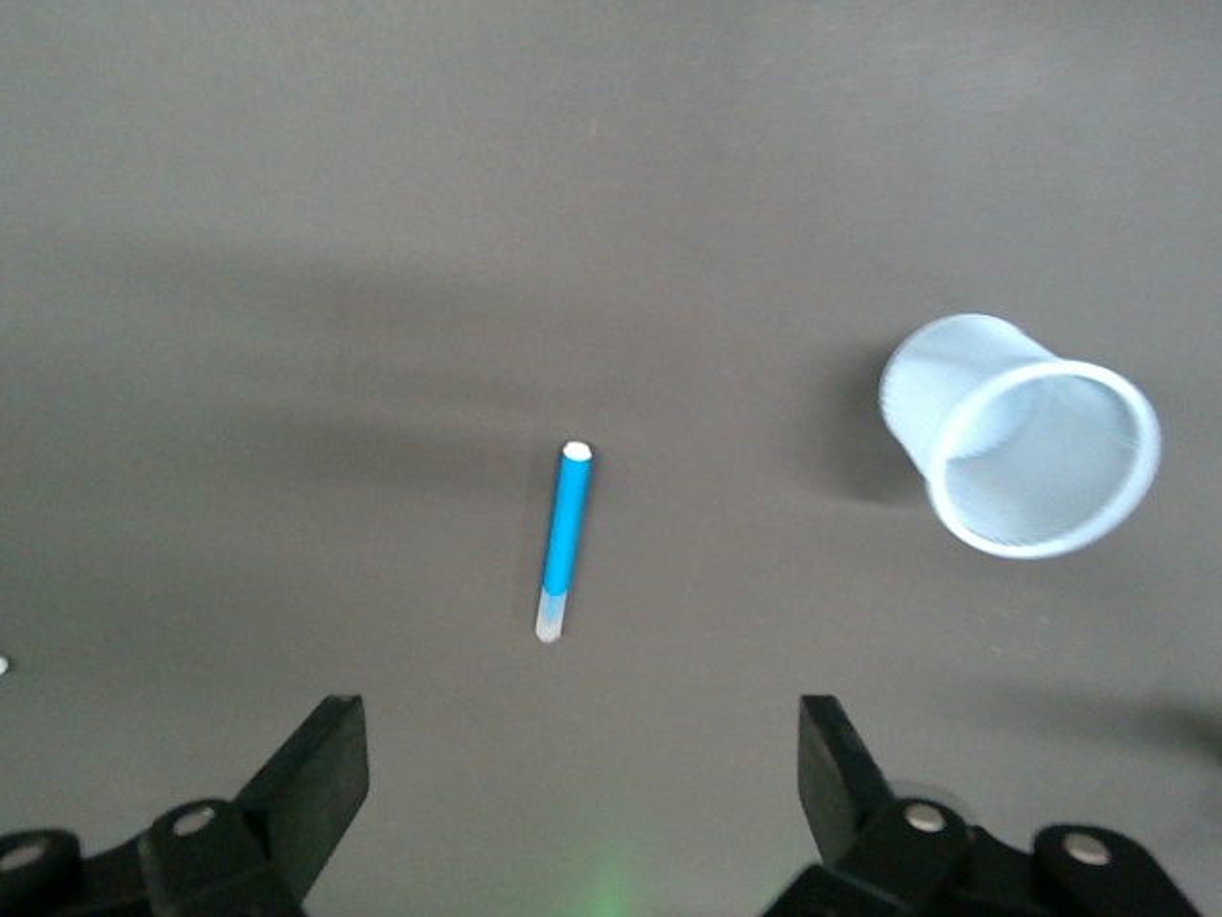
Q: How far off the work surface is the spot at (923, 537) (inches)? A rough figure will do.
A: 0 inches
